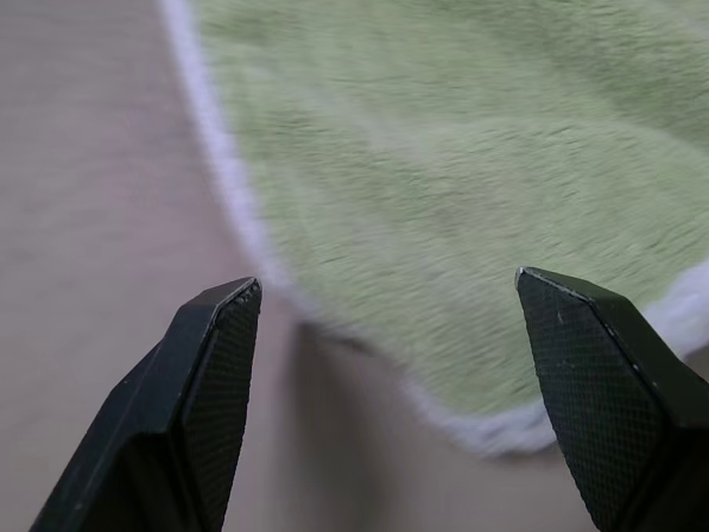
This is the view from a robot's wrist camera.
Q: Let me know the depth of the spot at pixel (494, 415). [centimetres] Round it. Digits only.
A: 11
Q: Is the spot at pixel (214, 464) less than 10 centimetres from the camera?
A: yes
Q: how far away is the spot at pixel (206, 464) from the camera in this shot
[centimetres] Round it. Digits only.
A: 7
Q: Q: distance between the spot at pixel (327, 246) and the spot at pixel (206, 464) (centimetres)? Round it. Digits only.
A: 7
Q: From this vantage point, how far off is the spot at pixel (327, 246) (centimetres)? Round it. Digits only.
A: 12
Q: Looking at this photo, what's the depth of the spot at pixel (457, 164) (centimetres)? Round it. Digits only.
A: 13
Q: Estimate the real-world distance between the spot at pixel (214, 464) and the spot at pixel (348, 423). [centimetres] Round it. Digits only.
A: 5
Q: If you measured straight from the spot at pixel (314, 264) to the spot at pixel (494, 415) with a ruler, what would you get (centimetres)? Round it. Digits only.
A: 6
